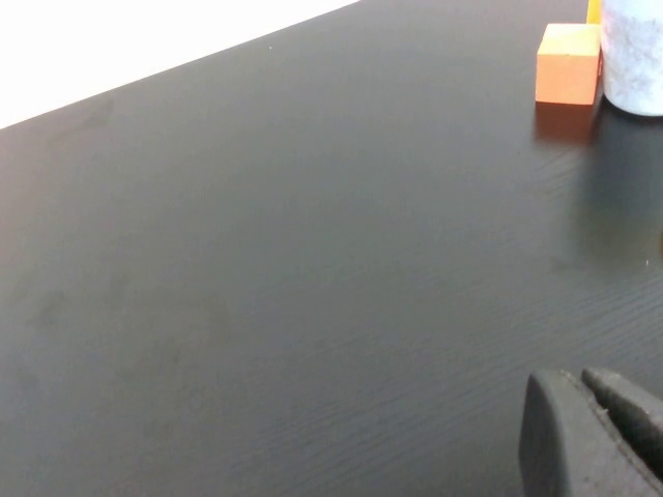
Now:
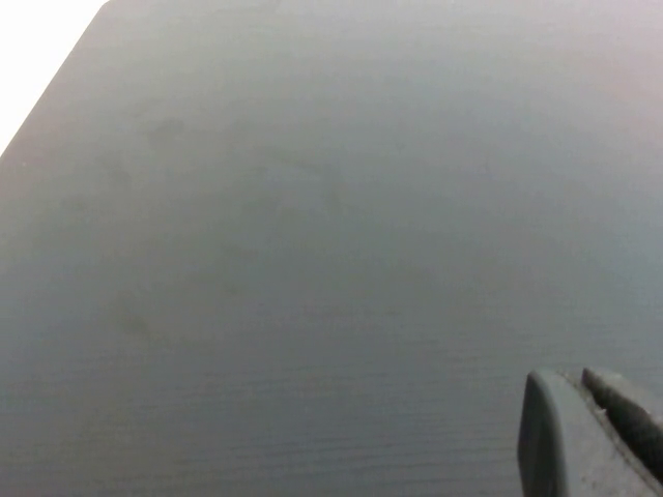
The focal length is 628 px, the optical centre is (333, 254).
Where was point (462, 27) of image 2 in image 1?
[285, 91]
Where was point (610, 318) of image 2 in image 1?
[478, 399]
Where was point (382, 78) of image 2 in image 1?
[230, 183]
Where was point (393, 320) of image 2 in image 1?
[310, 471]
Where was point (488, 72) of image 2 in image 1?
[321, 144]
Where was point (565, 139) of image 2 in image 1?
[403, 205]
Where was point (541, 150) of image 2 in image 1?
[386, 227]
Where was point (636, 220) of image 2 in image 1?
[477, 281]
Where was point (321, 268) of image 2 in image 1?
[237, 436]
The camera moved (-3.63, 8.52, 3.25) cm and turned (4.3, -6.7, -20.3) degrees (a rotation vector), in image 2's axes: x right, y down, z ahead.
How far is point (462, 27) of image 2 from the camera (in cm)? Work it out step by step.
In image 1: (285, 91)
Lens distortion: small
Corrected for the turn = (285, 91) rotated by (-4.3, 6.7, 20.3) degrees = (408, 146)
Shift in y = 146 - 27 = 119 px
Pixels from centre = 146 - 254 = -108 px
Depth = (focal length * move down - pixels from centre * move ahead) / shift = (628 * 8.52 - (-108) * 3.25) / 119 = (5350.56 - (-351)) / 119 = 5701.56 / 119 = 47.9 cm
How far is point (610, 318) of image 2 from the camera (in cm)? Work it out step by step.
In image 1: (478, 399)
Lens distortion: small
Corrected for the turn = (478, 399) rotated by (-4.3, 6.7, 20.3) degrees = (489, 511)
Shift in y = 511 - 318 = 193 px
Pixels from centre = 511 - 254 = 257 px
Depth = (focal length * move down - pixels from centre * move ahead) / shift = (628 * 8.52 - 257 * 3.25) / 193 = (5350.56 - 835.25) / 193 = 4515.31 / 193 = 23.4 cm
